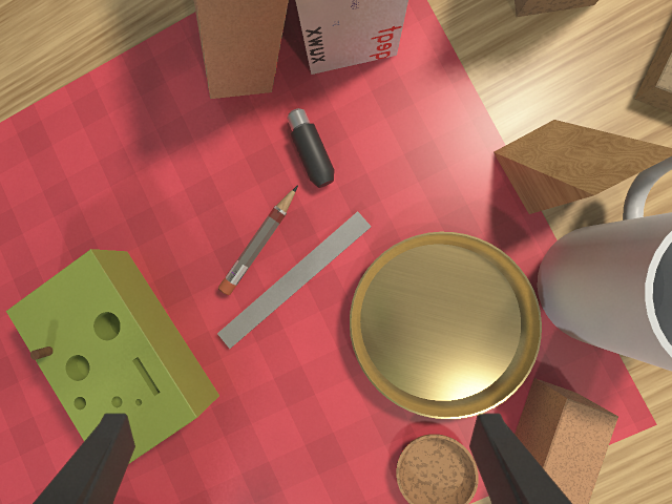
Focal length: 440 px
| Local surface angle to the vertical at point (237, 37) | 0 deg |
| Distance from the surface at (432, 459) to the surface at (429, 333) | 8.4 cm |
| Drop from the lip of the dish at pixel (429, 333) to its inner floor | 1.4 cm |
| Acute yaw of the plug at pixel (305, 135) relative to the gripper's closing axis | 67 deg |
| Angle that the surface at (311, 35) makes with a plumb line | 0 deg |
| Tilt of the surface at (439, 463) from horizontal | 0 deg |
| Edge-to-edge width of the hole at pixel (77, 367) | 1.7 cm |
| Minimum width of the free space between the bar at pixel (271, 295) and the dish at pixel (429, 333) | 2.0 cm |
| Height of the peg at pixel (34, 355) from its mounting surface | 1.3 cm |
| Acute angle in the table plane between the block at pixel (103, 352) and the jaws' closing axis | 55 deg |
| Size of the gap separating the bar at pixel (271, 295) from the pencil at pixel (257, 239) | 1.5 cm |
